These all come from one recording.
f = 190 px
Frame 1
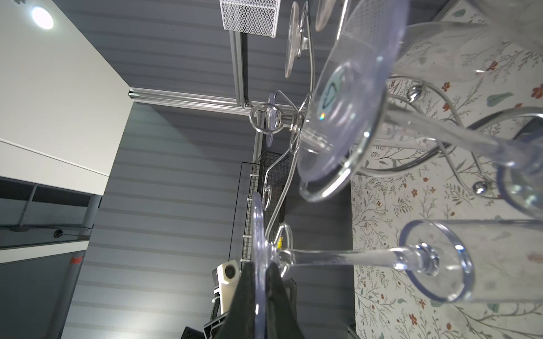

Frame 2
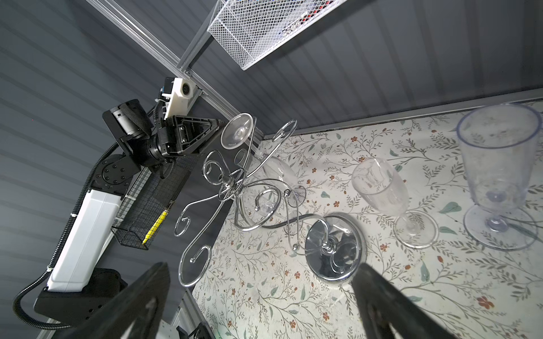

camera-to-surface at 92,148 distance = 63cm.
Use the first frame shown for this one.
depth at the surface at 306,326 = 64cm.
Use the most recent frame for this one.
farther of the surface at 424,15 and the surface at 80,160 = The surface at 80,160.
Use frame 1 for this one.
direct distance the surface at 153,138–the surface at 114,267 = 46cm.
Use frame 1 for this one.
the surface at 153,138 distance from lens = 79cm.
